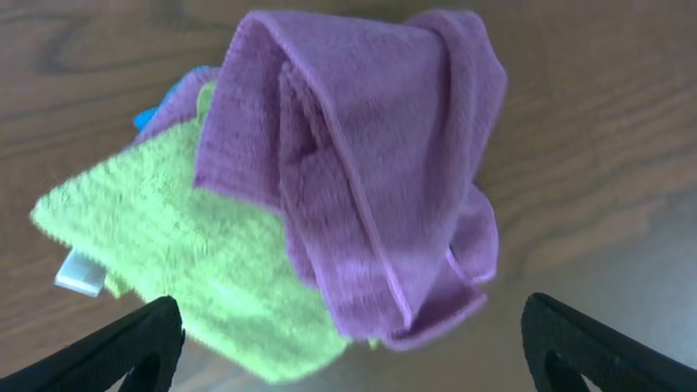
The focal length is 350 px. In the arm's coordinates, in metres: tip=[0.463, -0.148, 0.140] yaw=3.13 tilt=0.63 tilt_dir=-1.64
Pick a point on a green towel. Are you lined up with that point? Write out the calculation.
Green towel: pixel (186, 261)
Spot straight below the gripper: (339, 299)
Gap right in the picture ≈ -0.076 m
Gap up in the picture ≈ 0.017 m
Picture right, in the arm's axes = (cos(yaw), sin(yaw)) = (cos(3.13), sin(3.13)) = (-1.000, 0.012)
Picture up, in the arm's axes = (-sin(yaw), cos(yaw)) = (-0.012, -1.000)
Move = gap right * picture right + gap up * picture up = -0.076 * (-1.000, 0.012) + 0.017 * (-0.012, -1.000) = (0.076, -0.018) m
Goal = tip + move = (0.463, -0.148) + (0.076, -0.018) = (0.539, -0.166) m
Distance to move = sqrt(0.076^2 + (-0.018)^2) = 0.078 m
Lined up (within 0.02 m)? 0.078 >= 0.02, so no
